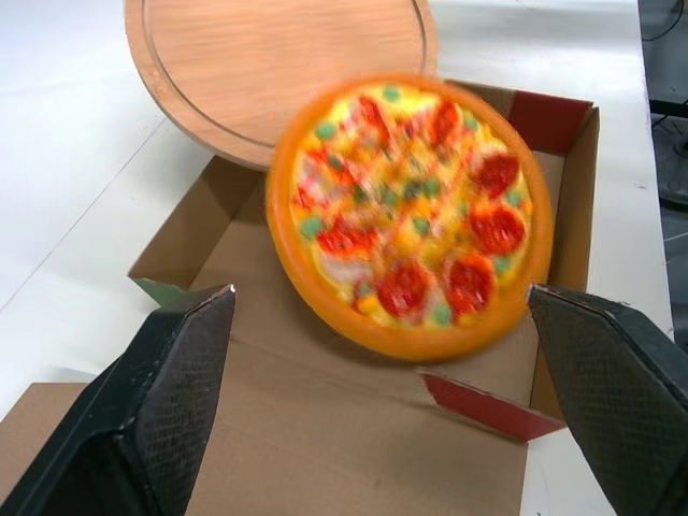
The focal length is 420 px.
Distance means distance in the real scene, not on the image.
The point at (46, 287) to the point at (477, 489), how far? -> approximately 28.8 cm
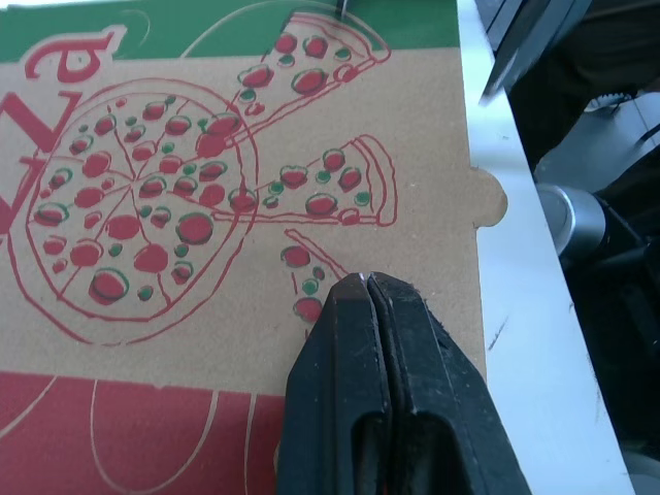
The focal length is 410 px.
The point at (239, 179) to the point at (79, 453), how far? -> approximately 8.1 cm
